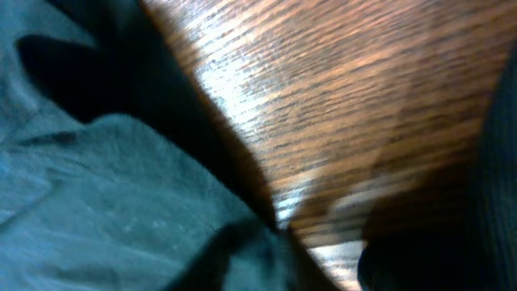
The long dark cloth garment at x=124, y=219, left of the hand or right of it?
Confirmed: left.
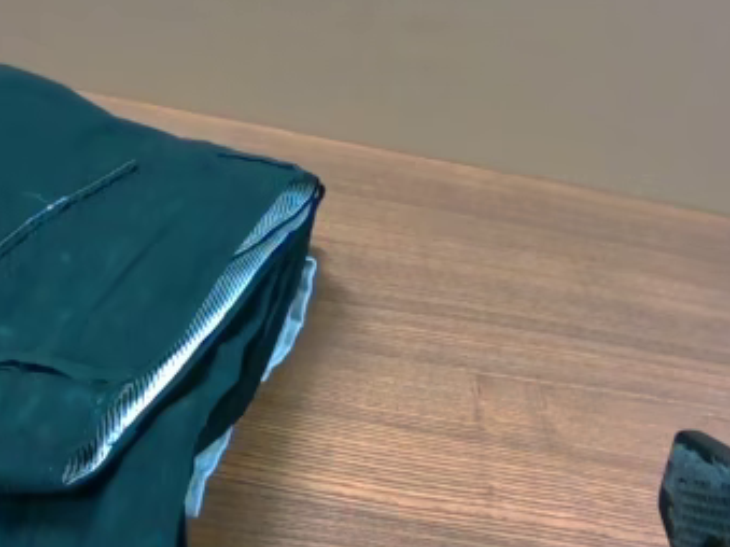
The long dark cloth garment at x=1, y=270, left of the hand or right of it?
Confirmed: left.
